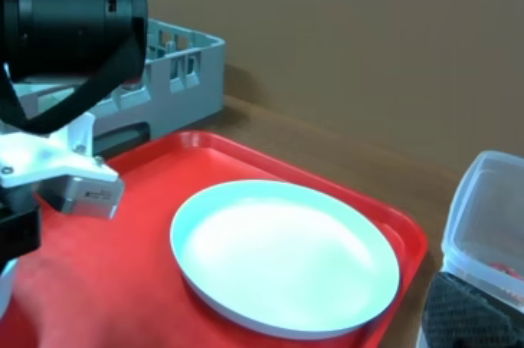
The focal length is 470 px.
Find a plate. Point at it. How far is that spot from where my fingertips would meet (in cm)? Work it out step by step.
Where the fingertips would meet: pixel (198, 293), depth ≈ 9.5 cm
Plate: pixel (285, 259), depth ≈ 38.9 cm
Ahead = object depth - fingertip depth = 38.9 - 9.5 = 29.4 cm
Right of the fingertips ≈ 7.2 cm
Down from the fingertips ≈ 8.0 cm
Straight-line distance = √(ahead² + right² + down²) = √(29.4² + 7.2² + 8.0²) = 31.3 cm
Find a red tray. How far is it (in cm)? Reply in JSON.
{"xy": [107, 322], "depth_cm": 31.8}
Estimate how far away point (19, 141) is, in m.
0.262
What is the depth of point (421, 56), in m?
0.564
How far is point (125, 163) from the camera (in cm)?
50.0
